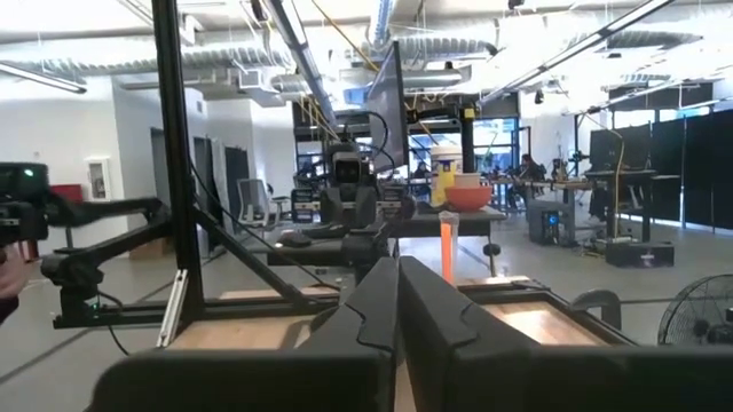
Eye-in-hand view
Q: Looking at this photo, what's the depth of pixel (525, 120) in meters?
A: 5.29
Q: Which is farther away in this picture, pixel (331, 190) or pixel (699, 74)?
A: pixel (699, 74)
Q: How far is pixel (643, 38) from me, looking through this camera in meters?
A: 4.33
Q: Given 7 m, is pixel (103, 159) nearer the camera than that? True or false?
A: true
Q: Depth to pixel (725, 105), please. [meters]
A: 4.55
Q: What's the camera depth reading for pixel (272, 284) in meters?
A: 0.75
